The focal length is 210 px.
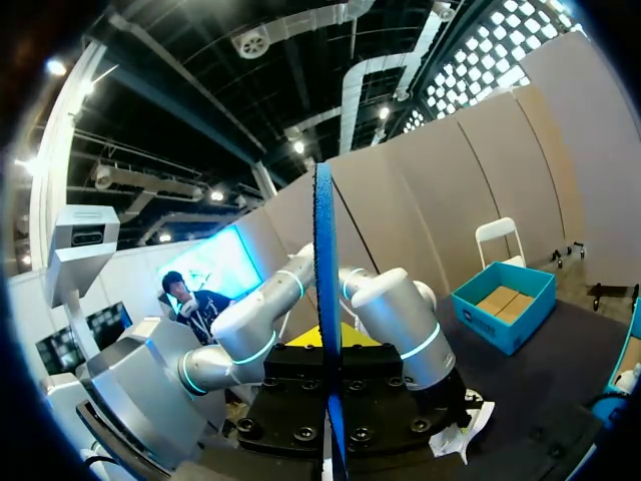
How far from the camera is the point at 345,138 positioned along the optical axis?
602.3 cm

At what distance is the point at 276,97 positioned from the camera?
385.5 centimetres

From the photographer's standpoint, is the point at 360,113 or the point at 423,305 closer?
the point at 423,305

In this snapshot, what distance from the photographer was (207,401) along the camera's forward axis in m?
0.384

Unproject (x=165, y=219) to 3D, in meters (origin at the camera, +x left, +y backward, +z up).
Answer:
(4.770, -4.521, 0.743)

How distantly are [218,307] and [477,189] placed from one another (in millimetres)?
2591

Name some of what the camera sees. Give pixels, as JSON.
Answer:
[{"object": "insole", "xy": [325, 291]}]

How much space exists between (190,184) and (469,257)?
6.126 metres

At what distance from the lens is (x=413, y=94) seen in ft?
15.549

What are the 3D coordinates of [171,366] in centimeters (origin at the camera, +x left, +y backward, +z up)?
(39.2, -33.0, -28.8)

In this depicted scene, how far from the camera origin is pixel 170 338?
393mm

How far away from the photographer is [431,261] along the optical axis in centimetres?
192.7

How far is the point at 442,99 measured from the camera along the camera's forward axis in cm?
401.4

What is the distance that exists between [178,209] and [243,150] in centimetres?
258.2

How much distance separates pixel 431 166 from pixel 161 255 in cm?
382.0

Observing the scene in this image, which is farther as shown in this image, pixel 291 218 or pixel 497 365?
pixel 291 218

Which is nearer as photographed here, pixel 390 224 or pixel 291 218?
pixel 390 224

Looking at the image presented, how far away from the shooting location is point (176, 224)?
16.628ft
